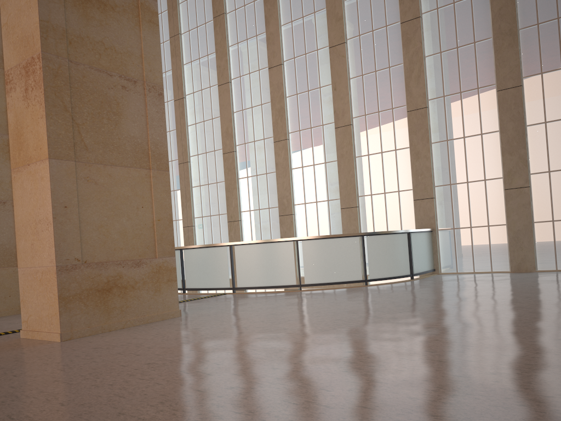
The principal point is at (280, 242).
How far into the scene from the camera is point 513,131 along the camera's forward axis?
16.9 metres

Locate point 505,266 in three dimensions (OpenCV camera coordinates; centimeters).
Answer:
(807, 85, 1735)

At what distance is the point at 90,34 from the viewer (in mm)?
10252

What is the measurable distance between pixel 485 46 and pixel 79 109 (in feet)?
47.4

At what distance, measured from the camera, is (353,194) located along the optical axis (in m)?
20.6

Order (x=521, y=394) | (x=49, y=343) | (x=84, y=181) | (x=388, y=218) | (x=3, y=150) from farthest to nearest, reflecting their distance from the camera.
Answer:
1. (x=388, y=218)
2. (x=3, y=150)
3. (x=84, y=181)
4. (x=49, y=343)
5. (x=521, y=394)

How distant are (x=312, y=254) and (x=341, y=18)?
11.1 m

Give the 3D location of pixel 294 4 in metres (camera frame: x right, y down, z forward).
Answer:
(0.64, -10.86, 22.18)

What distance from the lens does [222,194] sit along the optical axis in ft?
82.7

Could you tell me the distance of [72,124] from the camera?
32.1ft

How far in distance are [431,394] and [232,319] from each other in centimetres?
648

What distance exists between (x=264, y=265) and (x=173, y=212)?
1266 centimetres

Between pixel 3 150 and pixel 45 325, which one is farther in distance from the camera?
pixel 3 150

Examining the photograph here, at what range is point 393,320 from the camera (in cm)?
893

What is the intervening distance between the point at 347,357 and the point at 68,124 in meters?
7.22

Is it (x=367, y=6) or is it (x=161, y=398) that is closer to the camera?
(x=161, y=398)

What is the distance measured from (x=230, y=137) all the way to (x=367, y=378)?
67.7ft

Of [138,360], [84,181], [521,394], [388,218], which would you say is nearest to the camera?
[521,394]

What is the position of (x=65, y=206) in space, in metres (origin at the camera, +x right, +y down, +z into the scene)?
(-4.23, -0.69, 9.53)

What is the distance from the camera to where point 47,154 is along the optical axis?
30.5 ft

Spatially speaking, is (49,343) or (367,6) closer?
(49,343)

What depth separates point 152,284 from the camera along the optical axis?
11.1 metres

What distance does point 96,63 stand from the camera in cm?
1033
